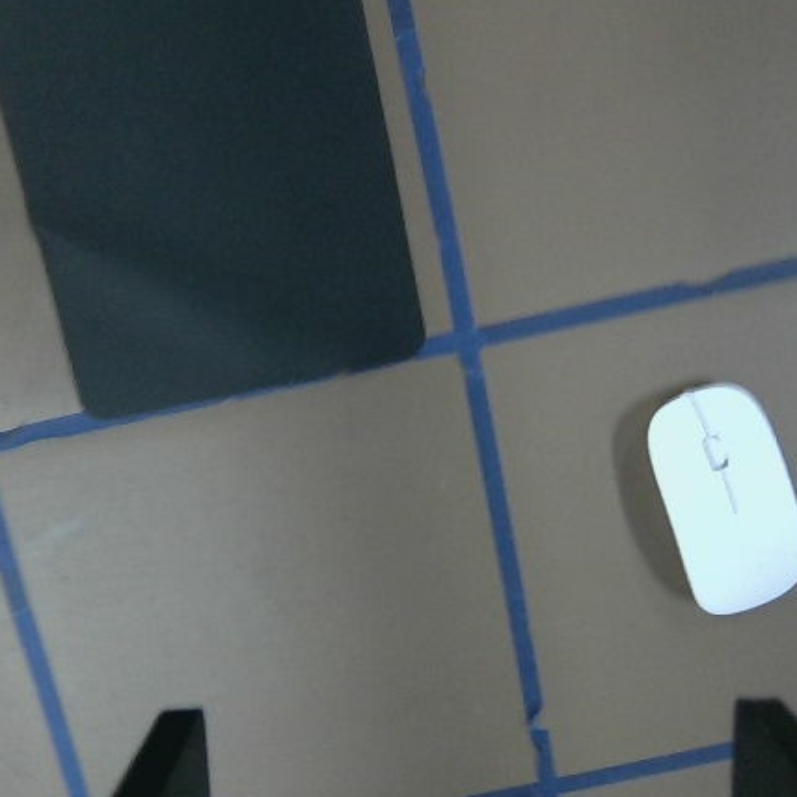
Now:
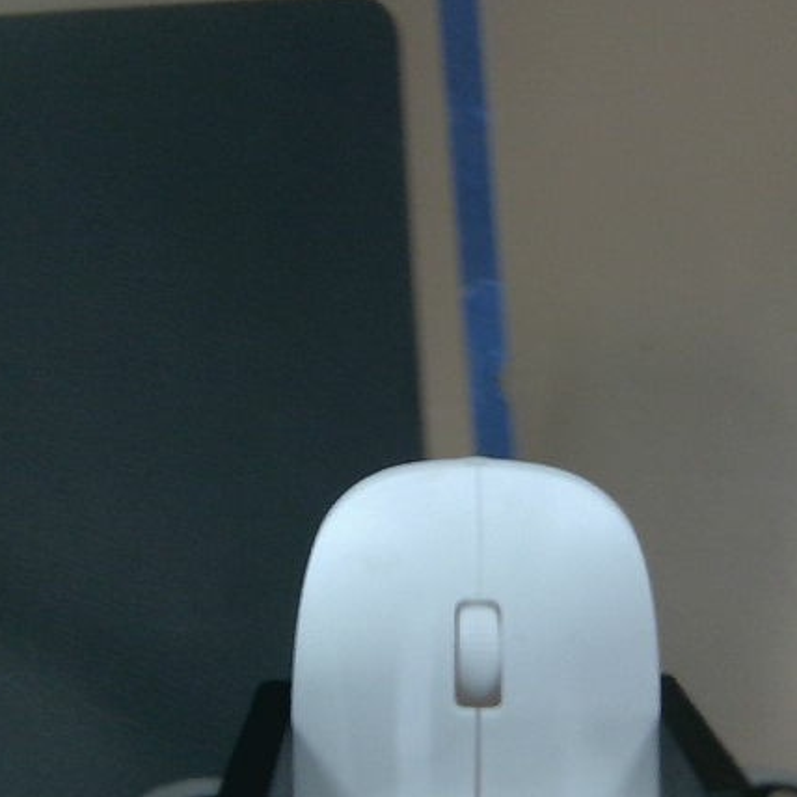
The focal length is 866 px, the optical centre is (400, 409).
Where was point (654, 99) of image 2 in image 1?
out of view
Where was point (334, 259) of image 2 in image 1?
[322, 42]
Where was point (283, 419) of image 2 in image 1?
[310, 139]
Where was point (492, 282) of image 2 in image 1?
[412, 41]
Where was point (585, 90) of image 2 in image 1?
out of view
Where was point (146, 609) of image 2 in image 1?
[252, 260]
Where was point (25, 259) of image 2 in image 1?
[148, 70]
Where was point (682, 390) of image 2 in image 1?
[526, 87]
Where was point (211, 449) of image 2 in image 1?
[272, 163]
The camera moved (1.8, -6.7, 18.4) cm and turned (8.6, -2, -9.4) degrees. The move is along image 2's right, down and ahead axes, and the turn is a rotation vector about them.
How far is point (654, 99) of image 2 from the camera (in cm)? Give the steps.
Same point in image 1: out of view, so can't triangulate
Depth ≈ 20.9 cm
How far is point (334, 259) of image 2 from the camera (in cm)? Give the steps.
Same point in image 1: (322, 42)
Lens distortion: small
Without the rotation = (322, 42) rotated by (-8.6, 2, 9.4) degrees = (403, 182)
Disparity in y = 182 − 259 = -77 px
Pixels from centre = 182 − 409 = -227 px
Depth = (focal length × move down − pixels from centre × move ahead) / disparity = (866 × (-6.7) − (-227) × 18.4) / (-77) = (-5802.2 − (-4176.8)) / (-77) = -1625.4 / (-77) = 21.1 cm
